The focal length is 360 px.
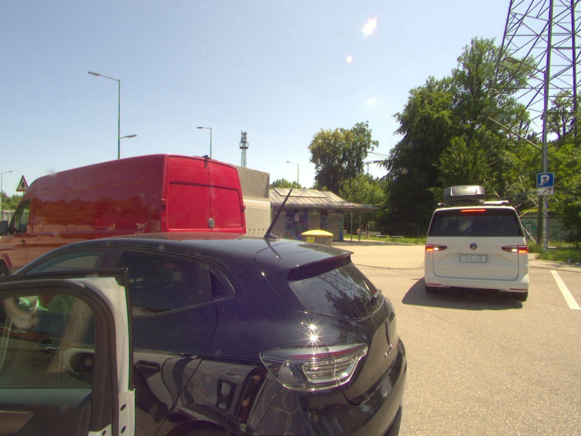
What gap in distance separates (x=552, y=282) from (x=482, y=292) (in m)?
3.32

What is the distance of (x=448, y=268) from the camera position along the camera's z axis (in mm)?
7282

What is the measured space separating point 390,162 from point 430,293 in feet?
157

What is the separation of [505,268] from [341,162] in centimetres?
5854

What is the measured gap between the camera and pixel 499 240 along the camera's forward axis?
6923 mm

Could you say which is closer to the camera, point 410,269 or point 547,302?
point 547,302

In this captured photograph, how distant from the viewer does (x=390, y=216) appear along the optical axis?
59296 mm

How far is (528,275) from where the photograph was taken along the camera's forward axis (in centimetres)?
676

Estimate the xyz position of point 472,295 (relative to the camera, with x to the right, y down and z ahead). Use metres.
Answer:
(4.02, 1.62, 7.95)

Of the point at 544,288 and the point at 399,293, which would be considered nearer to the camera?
the point at 399,293

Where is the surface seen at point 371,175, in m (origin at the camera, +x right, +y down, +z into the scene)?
(15.49, -7.66, 67.59)

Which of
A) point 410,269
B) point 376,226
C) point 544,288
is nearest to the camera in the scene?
point 544,288

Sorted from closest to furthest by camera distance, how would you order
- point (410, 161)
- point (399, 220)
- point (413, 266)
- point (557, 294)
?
point (557, 294) < point (413, 266) < point (410, 161) < point (399, 220)

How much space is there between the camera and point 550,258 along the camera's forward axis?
15.7 metres

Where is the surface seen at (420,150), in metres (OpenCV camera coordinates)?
(19.10, -9.36, 52.82)

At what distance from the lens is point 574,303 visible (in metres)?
7.21

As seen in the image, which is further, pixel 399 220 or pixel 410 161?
pixel 399 220

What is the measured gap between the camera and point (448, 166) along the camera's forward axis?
113 ft

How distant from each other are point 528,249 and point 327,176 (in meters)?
59.5

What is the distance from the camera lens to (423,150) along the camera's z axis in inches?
2115

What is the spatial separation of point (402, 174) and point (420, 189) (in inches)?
199

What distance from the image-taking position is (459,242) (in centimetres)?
721

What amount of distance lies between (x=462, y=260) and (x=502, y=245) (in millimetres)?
714
